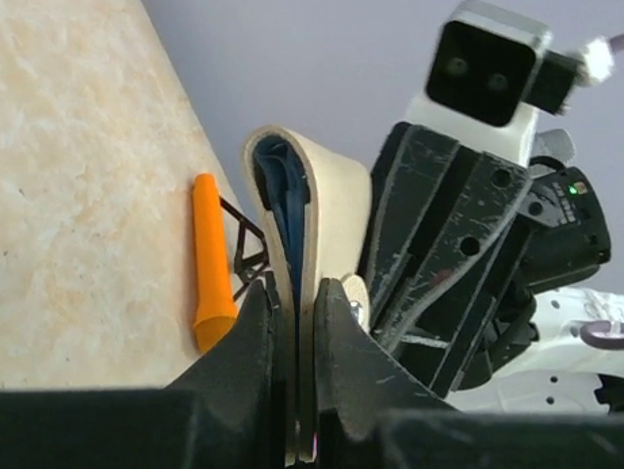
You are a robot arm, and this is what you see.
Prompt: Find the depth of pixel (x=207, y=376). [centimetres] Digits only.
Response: 8.6

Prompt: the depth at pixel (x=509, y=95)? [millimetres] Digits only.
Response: 247

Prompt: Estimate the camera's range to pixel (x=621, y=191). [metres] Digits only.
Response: 0.757

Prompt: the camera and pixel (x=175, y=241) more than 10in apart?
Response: Yes

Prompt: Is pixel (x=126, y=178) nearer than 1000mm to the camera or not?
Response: Yes

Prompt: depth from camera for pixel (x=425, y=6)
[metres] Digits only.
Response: 0.750

